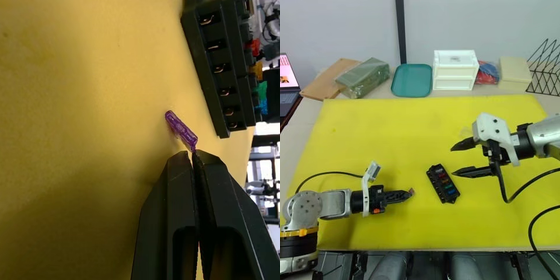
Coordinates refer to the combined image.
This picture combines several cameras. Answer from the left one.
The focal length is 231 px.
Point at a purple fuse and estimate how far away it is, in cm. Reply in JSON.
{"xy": [180, 129], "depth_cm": 10.4}
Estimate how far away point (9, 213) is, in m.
0.047
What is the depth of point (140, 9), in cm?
9.3
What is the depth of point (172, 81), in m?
0.114
